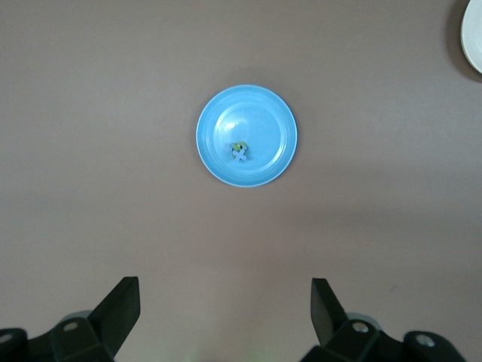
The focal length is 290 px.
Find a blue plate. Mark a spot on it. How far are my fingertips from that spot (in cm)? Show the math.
Where the fingertips would meet: pixel (225, 294), depth ≈ 16.4 cm
Blue plate: pixel (246, 135), depth ≈ 60.1 cm
Forward = object depth - fingertip depth = 60.1 - 16.4 = 43.7 cm
Right of the fingertips ≈ 1.7 cm
Down from the fingertips ≈ -16.2 cm
Distance = sqrt(forward^2 + right^2 + down^2) = sqrt(43.7^2 + 1.7^2 + (-16.2)^2) = 46.6 cm
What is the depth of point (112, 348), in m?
0.118
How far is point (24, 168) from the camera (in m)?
0.631
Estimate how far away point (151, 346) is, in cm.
69.0
